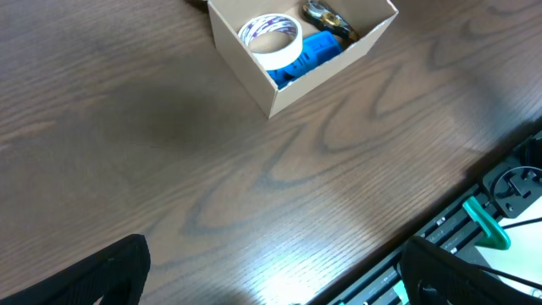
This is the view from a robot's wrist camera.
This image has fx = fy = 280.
What lateral offset separates the box at (369,15) from the gripper's fingertips? -> Something like 12.8cm to the right.
Given the gripper's current pointing direction, how far ahead of the fingertips is the tape roll at (272,22)? -> Something like 37.4cm.
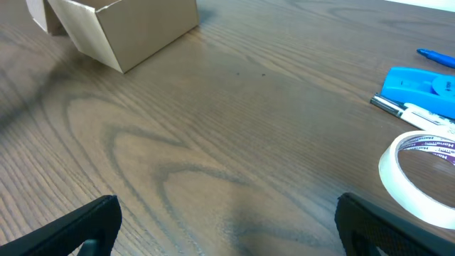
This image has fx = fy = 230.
What lateral offset separates the blue pen at (441,57) from the gripper's fingertips? -> Something like 31.6cm to the right.
Given the gripper's current pointing direction, how far ahead of the fingertips is the blue pen at (441,57)? -> Something like 27.9cm.
